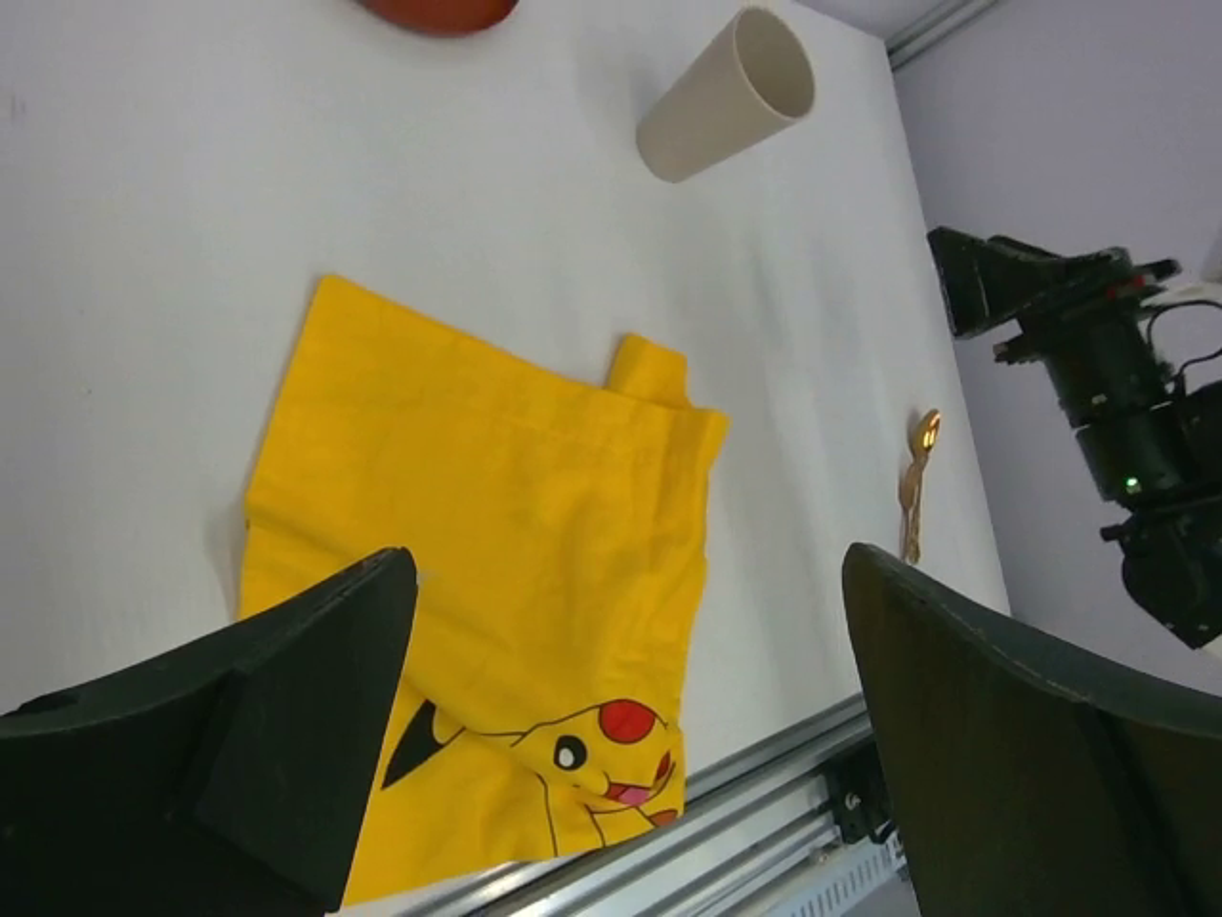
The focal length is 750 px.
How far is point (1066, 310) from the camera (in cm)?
44.4
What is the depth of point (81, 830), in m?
0.06
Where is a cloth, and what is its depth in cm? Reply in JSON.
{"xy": [499, 554], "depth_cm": 47.7}
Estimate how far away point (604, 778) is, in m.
0.46
